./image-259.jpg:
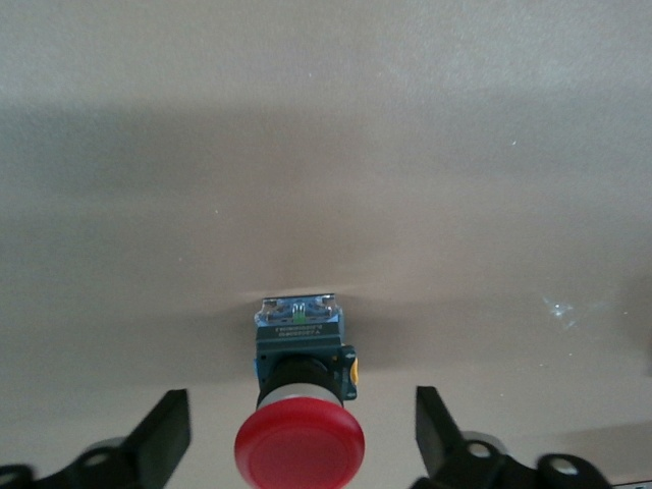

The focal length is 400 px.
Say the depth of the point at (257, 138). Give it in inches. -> 6.1 inches.
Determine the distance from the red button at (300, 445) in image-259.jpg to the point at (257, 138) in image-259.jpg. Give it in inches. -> 4.3 inches.
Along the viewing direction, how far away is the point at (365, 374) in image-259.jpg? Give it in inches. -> 7.8 inches.
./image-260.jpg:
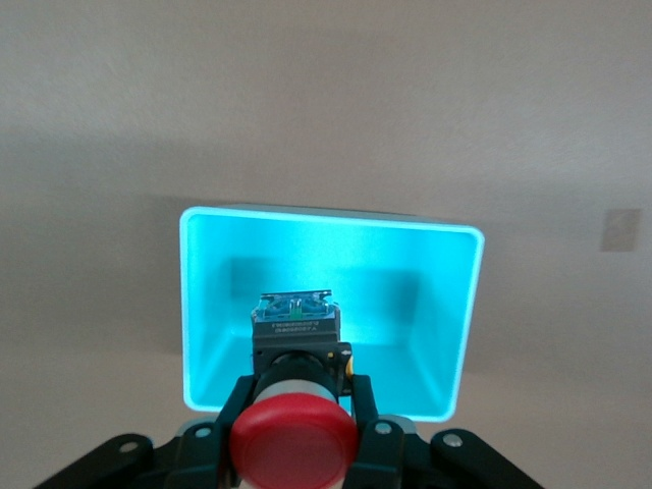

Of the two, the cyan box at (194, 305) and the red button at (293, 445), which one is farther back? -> The cyan box.
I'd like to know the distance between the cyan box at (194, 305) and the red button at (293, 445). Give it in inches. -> 4.3 inches.
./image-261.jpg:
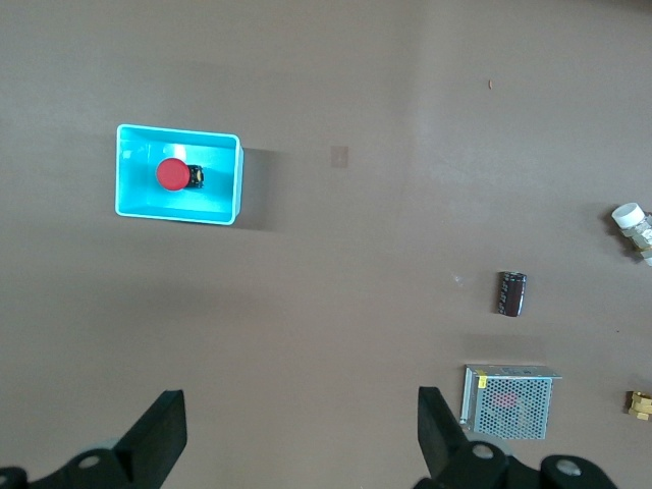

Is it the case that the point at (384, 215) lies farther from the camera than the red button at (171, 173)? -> Yes.
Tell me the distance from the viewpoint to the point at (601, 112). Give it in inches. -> 21.8 inches.
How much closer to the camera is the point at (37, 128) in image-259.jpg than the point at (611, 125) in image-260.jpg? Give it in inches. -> 3.9 inches.
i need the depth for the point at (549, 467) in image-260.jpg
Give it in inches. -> 12.1 inches.
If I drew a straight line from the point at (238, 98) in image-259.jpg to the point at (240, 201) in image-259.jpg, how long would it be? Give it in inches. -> 1.6 inches.
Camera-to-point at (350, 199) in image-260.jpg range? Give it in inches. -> 9.9 inches.
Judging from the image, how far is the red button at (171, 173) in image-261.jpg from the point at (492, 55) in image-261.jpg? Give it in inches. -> 17.8 inches.
